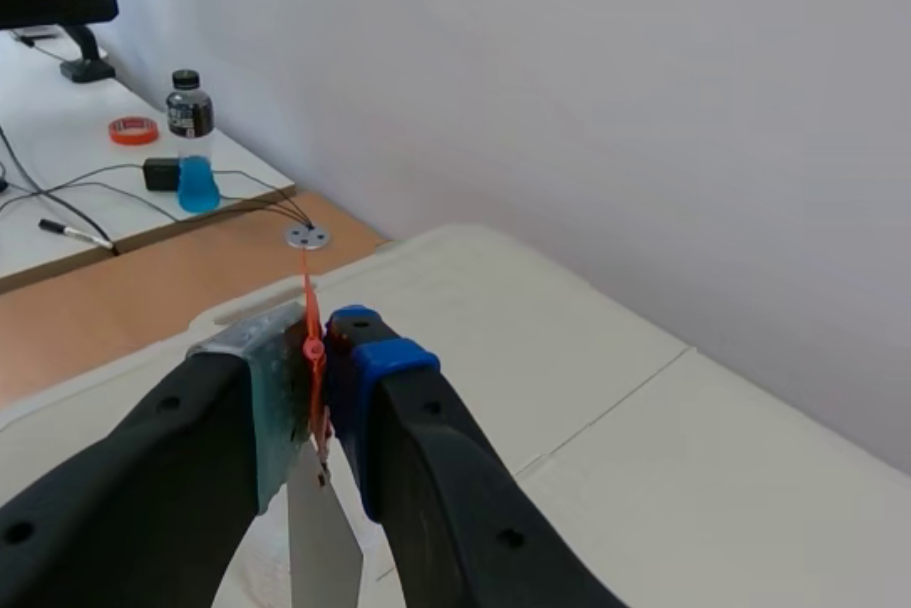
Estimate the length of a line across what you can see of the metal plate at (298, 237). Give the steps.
Actual span ≈ 7.2 cm
Edge pixels: (287, 234), (330, 240)
Apparent span = √((330 - 287)² + (240 - 234)²) = 43 px
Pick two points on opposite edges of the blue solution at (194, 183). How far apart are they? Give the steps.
Actual span ≈ 9.0 cm
Edge pixels: (187, 158), (203, 211)
Apparent span = √((203 - 187)² + (211 - 158)²) = 55 px
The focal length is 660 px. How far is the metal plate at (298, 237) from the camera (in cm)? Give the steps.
Depth = focal length × actual span / apparent span = 660 × 7.2 / 43 = 110.5 cm
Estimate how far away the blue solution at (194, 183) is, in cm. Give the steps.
Depth = focal length × actual span / apparent span = 660 × 9.0 / 55 = 108.0 cm
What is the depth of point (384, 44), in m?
0.917
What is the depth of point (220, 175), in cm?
121.1
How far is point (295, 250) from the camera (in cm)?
105.6
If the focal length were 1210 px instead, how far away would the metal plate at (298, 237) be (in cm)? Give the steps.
Depth = focal length × actual span / apparent span = 1210 × 7.2 / 43 = 202.6 cm
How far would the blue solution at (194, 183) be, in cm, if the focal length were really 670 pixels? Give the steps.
Depth = focal length × actual span / apparent span = 670 × 9.0 / 55 = 109.6 cm
